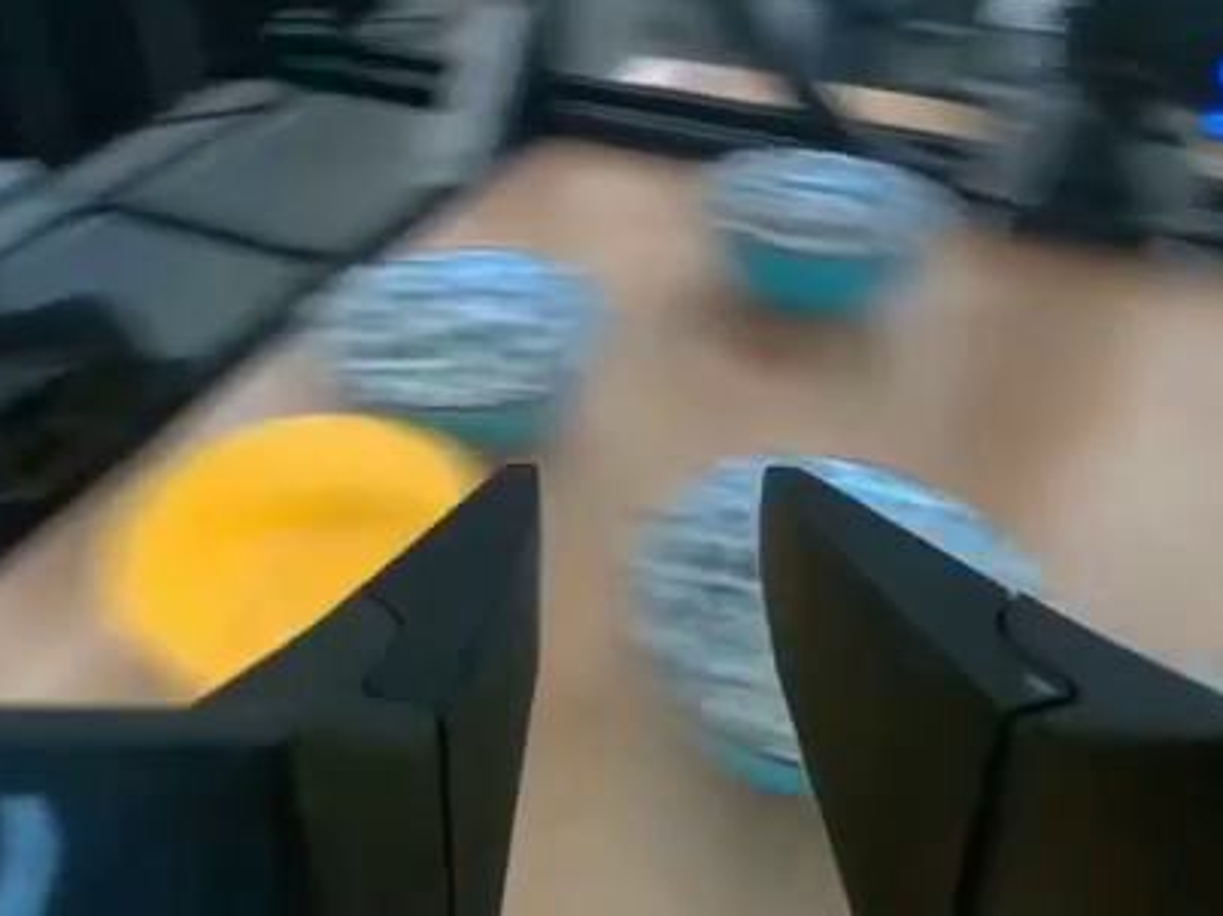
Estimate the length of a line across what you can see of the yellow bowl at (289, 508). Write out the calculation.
Actual size ≈ 12.2 cm
Opposite edges: (125, 636), (393, 422)
Size in the image = sqrt((393 - 125)^2 + (636 - 422)^2) = 343 px
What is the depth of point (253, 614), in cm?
36.9
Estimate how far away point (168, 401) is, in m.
0.49
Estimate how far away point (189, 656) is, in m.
0.34
